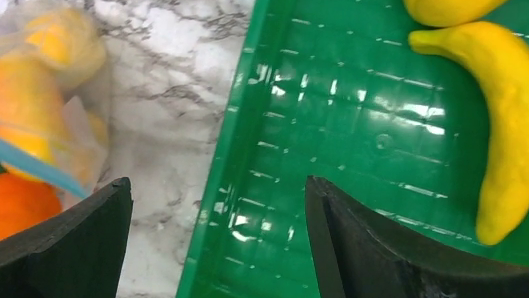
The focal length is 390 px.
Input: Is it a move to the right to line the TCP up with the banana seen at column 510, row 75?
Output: yes
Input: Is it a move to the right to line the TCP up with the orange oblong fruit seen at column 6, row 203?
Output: no
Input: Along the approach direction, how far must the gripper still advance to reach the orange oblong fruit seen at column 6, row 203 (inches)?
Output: 2.7 inches
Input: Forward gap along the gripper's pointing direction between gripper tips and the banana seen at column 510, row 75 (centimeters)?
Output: 10.4 centimeters
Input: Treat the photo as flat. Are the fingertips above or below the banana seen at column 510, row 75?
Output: below
